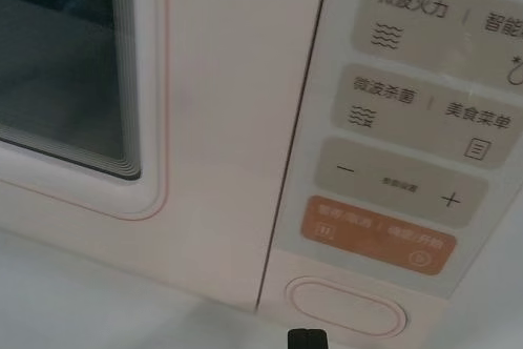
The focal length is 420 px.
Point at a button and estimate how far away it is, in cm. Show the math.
Position in the image: (349, 307)
Edge pixels: (286, 289), (404, 327)
Span in pixels = sqrt((404 - 286)^2 + (327 - 289)^2) = 124 px
Physical span ≈ 5.7 cm
Distance from the camera = focal length * physical span / span in pixels = 420 * 5.7 / 124 = 19.3 cm
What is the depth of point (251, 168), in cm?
16.0
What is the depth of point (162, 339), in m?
0.21
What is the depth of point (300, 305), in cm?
19.8
